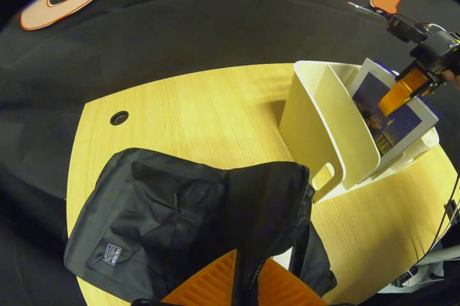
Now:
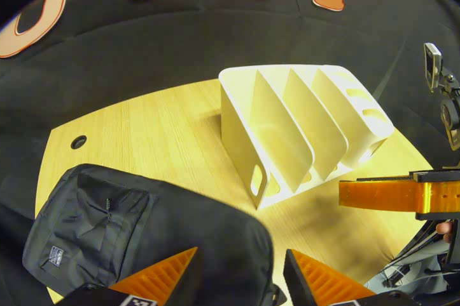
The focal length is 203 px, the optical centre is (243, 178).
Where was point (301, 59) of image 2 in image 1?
[354, 55]
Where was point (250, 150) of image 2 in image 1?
[325, 149]
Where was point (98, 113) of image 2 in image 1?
[140, 88]
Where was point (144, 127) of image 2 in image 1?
[195, 108]
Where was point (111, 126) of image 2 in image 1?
[157, 103]
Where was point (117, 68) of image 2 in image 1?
[168, 42]
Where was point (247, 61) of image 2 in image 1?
[302, 51]
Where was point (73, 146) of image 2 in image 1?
[112, 122]
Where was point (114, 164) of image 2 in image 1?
[163, 144]
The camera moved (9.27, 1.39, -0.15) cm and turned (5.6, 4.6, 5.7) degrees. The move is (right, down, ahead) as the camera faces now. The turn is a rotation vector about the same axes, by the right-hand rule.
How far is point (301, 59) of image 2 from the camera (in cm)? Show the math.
Same point in image 1: (354, 55)
Lens distortion: too large to triangulate
Depth ≈ 61.7 cm
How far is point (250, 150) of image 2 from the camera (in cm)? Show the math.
Same point in image 1: (325, 149)
Lens distortion: too large to triangulate
Depth ≈ 32.9 cm
